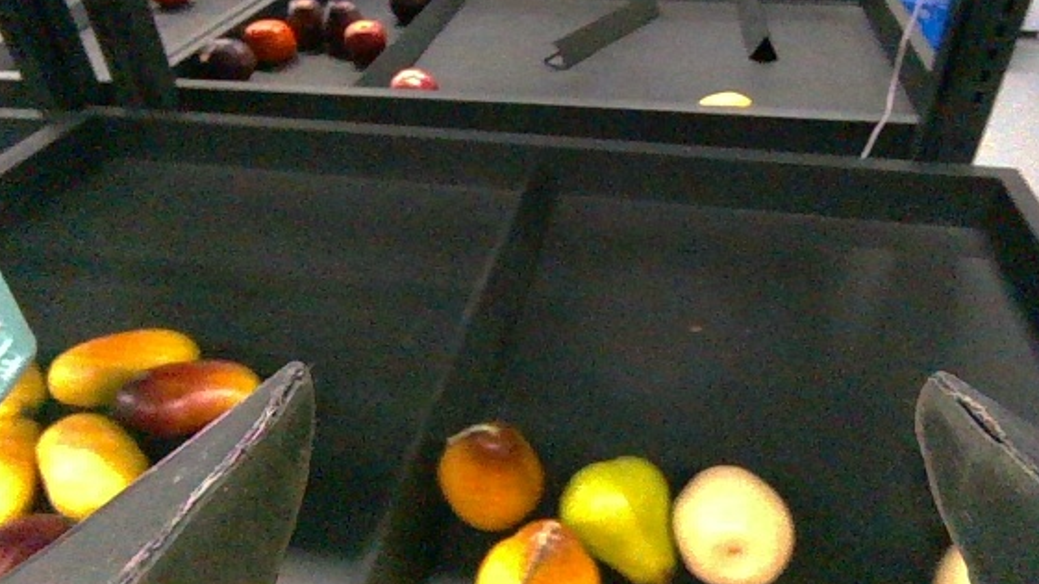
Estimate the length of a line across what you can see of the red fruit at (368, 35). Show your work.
Real span ≈ 8.3 cm
Opposite edges: (348, 56), (381, 23)
Apparent span = √((381 - 348)² + (56 - 23)²) = 47 px
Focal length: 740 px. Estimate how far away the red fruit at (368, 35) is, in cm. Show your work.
Distance from the camera = focal length · real span / apparent span = 740 · 8.3 / 47 = 130.7 cm
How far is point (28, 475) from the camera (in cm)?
54.5
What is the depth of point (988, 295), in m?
0.766
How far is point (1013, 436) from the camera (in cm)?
8.4
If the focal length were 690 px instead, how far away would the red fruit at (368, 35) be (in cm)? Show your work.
Distance from the camera = focal length · real span / apparent span = 690 · 8.3 / 47 = 121.9 cm
